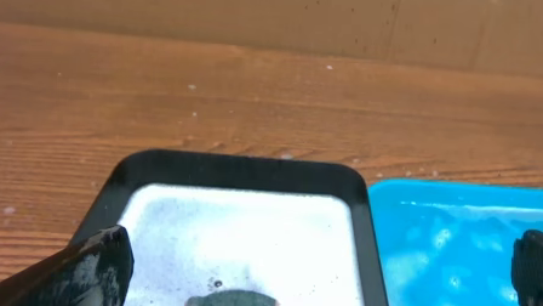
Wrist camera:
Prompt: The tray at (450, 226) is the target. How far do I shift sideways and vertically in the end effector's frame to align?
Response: right by 10.6 cm / down by 16.2 cm

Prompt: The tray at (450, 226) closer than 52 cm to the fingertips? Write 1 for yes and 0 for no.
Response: 1

